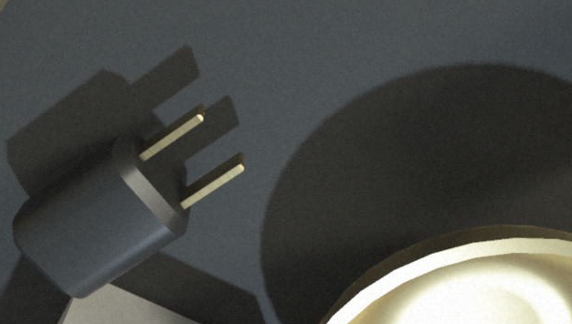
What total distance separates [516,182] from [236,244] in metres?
0.062

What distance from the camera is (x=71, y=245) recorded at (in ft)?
0.470

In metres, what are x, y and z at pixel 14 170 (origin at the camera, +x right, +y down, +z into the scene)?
(-0.057, 0.002, 0.156)

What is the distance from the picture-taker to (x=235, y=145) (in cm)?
15.4

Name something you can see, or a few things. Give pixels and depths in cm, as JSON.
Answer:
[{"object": "bowl", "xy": [493, 311], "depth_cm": 16.7}, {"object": "plug", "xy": [112, 210], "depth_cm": 14.0}]

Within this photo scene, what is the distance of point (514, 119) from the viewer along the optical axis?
0.497 feet

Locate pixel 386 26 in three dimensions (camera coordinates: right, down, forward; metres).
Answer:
(0.019, -0.026, 0.143)

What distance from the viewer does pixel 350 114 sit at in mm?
151

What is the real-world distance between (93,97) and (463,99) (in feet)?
0.244

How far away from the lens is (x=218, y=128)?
0.152m

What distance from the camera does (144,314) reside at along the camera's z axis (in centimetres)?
16.4

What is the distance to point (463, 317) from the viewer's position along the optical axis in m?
0.167

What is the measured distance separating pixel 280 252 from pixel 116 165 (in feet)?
0.147

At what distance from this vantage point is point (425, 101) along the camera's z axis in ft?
0.491
